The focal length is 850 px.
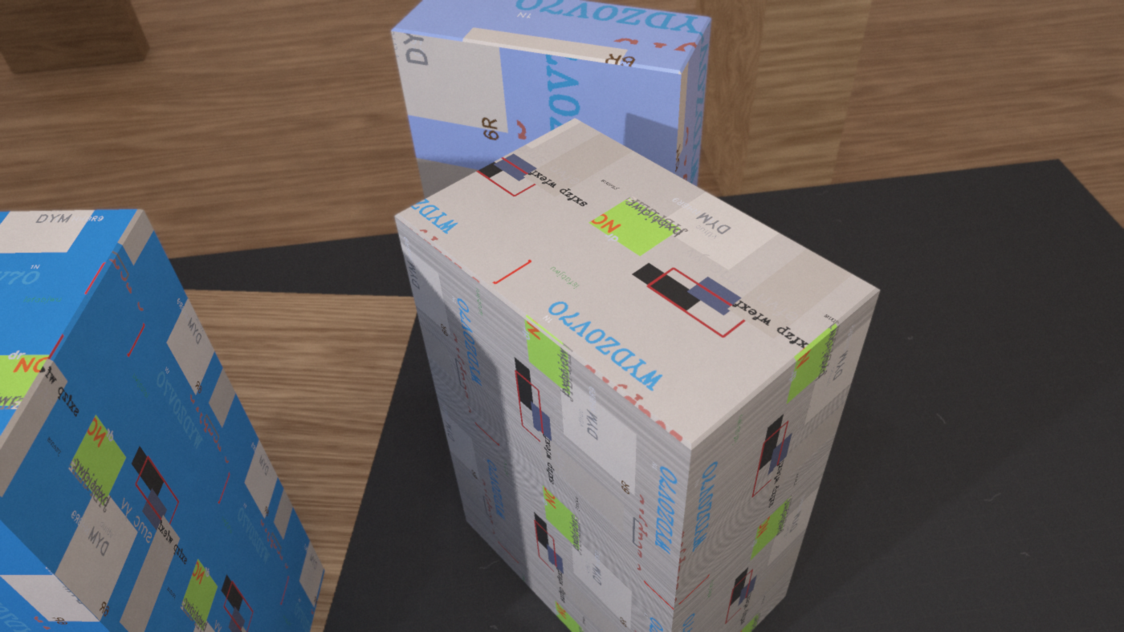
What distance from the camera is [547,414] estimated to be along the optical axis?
21.7 centimetres

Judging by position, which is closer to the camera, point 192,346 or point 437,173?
point 192,346

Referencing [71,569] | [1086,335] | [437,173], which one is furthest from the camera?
[1086,335]

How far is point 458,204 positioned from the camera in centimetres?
22.8

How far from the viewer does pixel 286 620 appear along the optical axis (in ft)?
0.936

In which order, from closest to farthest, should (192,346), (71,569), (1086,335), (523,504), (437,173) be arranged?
1. (71,569)
2. (192,346)
3. (523,504)
4. (437,173)
5. (1086,335)

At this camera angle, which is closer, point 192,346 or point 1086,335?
point 192,346

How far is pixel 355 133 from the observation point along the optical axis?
1.733m

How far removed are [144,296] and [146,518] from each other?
52 mm

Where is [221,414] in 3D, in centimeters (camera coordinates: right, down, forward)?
(-9.6, 2.8, 23.9)

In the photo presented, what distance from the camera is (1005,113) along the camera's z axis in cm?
168.0

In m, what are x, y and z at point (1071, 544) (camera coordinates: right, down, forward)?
(0.192, 0.087, 0.320)

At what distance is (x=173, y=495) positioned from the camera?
212mm

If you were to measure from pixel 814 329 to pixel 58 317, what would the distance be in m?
0.161

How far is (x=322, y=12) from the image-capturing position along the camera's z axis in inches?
83.71

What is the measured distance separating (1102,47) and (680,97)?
2.011 meters

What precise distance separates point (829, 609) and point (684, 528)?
14.6cm

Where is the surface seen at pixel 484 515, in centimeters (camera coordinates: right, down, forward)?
(-2.9, 7.4, 31.3)

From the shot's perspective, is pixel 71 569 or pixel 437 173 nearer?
pixel 71 569

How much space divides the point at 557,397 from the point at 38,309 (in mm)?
114

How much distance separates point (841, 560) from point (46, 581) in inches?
10.25

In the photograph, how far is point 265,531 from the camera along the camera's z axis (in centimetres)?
26.9

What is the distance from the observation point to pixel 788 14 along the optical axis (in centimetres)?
119.0
